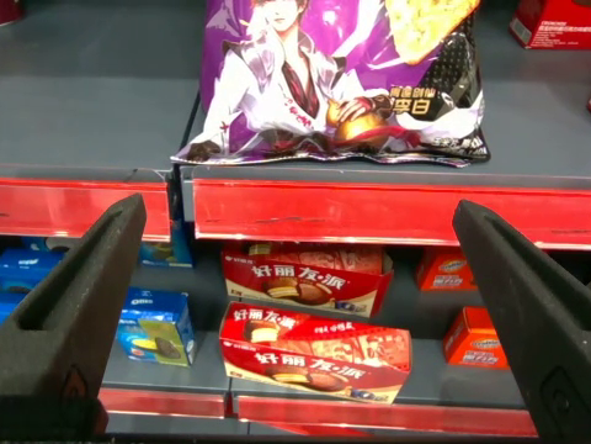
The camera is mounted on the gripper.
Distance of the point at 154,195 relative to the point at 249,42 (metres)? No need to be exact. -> 0.11 m
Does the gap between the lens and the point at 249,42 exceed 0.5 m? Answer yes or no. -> no
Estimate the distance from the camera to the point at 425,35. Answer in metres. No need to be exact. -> 0.21 m
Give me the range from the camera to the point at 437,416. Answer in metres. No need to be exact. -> 0.55 m
